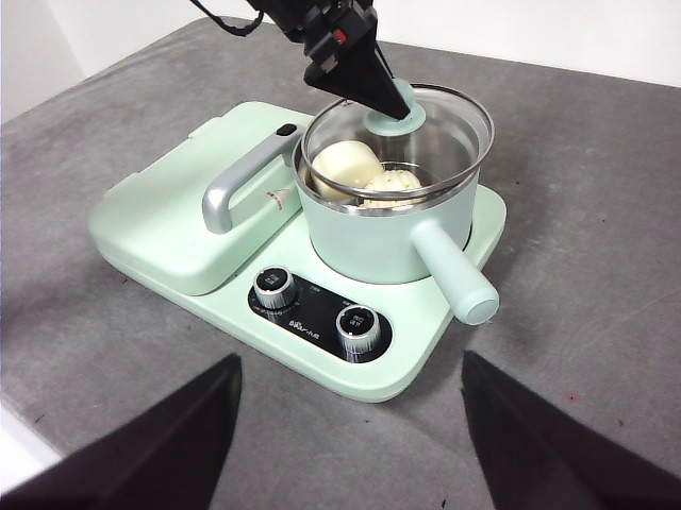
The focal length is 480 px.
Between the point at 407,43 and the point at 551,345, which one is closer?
the point at 551,345

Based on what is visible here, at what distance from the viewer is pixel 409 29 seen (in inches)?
32.91

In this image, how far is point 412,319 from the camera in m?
0.382

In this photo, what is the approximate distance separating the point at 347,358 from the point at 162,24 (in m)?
1.102

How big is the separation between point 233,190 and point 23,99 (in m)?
1.316

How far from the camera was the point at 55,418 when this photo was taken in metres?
0.417

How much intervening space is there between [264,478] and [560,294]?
0.999 feet

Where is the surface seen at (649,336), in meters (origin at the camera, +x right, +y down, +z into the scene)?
(0.256, 0.071, 0.411)

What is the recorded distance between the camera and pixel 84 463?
74mm

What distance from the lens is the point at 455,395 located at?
0.392 metres

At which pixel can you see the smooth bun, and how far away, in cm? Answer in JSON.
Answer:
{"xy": [346, 166], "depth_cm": 41.5}

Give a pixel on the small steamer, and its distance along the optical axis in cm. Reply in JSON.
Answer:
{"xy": [388, 239], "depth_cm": 36.8}

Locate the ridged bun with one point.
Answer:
[393, 184]

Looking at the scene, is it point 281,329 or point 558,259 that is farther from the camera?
point 558,259

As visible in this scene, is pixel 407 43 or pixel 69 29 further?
pixel 69 29

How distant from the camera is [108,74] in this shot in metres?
0.895

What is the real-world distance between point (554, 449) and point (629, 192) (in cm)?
54.3

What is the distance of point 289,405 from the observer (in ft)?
1.316

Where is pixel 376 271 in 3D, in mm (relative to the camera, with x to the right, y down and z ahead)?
(23, 15, 399)

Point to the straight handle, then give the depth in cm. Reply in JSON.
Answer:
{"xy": [457, 272], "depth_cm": 32.5}

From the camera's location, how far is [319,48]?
13.36 inches
